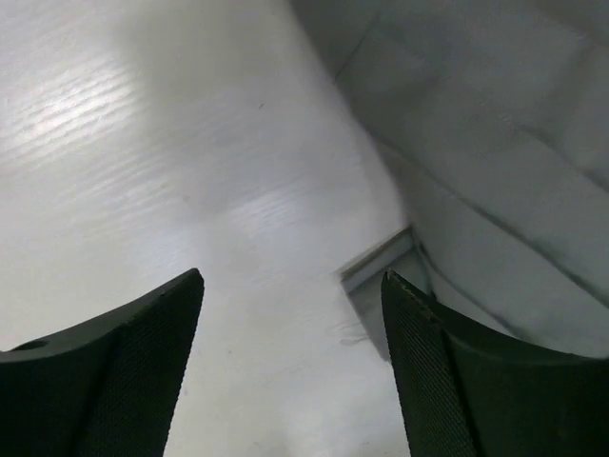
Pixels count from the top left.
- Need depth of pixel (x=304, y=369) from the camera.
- Close to 30.5 cm.
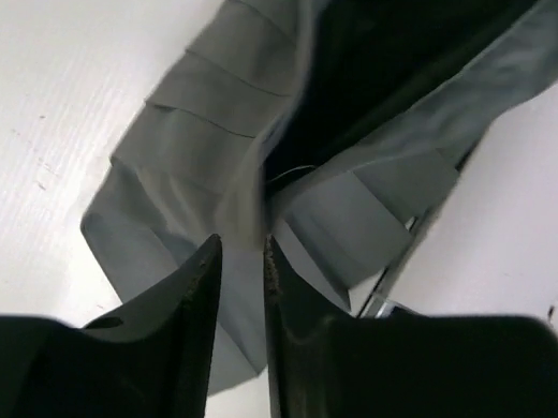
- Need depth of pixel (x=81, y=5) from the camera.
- Close to 27.3 cm.
